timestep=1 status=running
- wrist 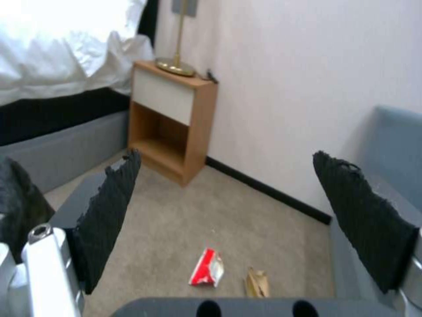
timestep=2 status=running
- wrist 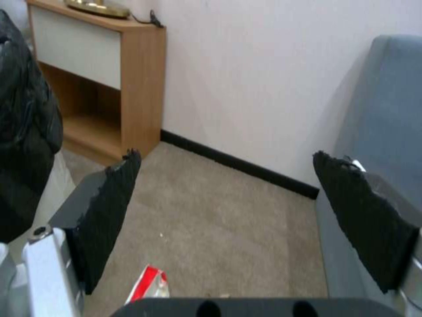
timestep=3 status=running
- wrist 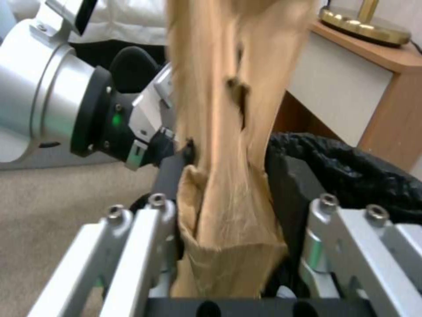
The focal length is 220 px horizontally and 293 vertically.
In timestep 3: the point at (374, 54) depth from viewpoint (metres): 0.454
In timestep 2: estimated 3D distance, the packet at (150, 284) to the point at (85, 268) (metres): 0.549
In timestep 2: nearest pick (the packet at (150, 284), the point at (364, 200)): point at (364, 200)
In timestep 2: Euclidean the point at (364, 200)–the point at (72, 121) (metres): 1.154
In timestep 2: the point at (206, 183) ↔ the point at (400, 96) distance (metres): 0.724
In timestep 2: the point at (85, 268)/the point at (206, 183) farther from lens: point at (206, 183)
